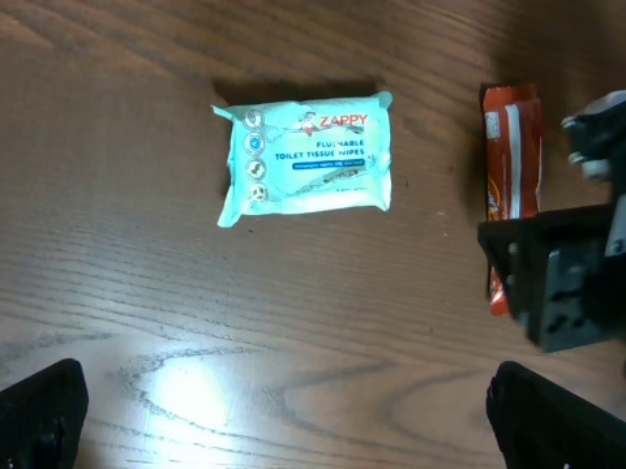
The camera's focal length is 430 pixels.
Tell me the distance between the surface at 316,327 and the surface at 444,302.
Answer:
4.4 inches
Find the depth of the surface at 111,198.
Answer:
10.8 inches
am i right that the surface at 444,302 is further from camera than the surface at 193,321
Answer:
yes
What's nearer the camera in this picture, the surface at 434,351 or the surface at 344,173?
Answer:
the surface at 344,173
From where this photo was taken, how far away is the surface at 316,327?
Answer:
13.1 inches
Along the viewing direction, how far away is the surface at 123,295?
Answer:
11.3 inches
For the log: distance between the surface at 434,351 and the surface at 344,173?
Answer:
7.1 inches
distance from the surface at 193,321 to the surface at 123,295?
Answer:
2.1 inches
